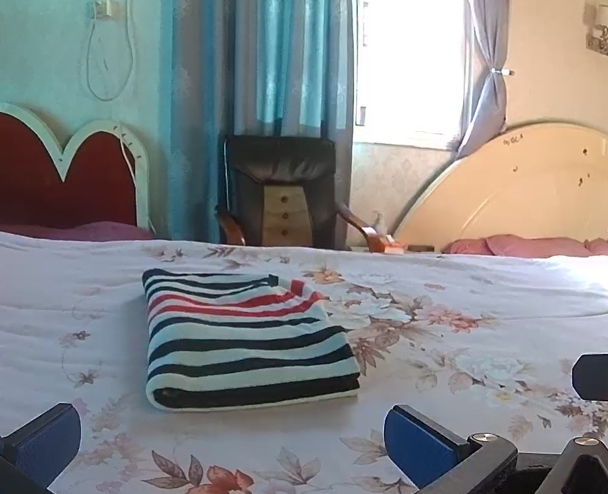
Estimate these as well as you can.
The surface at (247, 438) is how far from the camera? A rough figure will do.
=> Roughly 40 cm from the viewpoint.
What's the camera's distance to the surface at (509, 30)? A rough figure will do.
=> 196 cm.
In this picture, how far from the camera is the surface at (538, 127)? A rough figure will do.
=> Roughly 212 cm.
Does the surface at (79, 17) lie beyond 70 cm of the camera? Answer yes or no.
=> yes
